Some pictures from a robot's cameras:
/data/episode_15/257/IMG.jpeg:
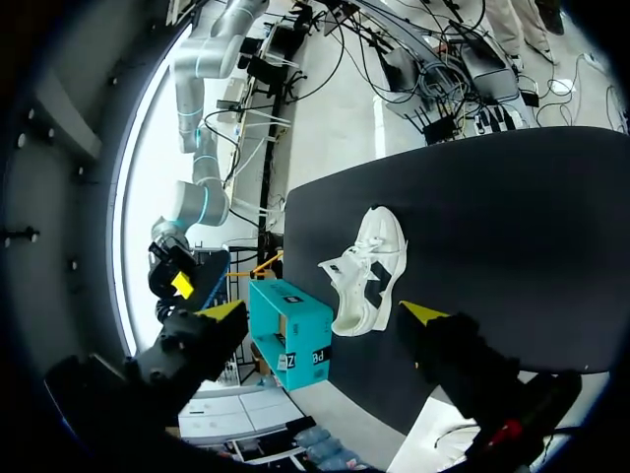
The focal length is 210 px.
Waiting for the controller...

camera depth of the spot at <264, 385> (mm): 2511
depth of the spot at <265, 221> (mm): 3438
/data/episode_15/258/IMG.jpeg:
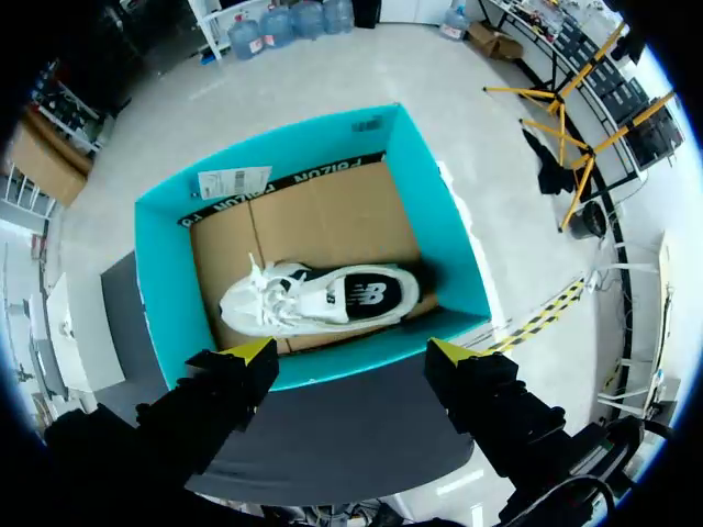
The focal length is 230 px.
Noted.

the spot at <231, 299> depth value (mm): 300
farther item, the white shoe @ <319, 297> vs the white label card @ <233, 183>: white label card
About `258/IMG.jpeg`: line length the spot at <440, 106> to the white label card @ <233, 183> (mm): 1610
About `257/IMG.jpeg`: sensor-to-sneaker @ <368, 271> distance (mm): 383
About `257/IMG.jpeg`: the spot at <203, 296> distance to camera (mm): 230
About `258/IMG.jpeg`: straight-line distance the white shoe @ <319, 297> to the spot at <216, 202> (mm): 247
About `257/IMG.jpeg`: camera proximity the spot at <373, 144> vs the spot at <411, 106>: spot at <411, 106>
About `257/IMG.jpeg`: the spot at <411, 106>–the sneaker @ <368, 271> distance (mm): 988
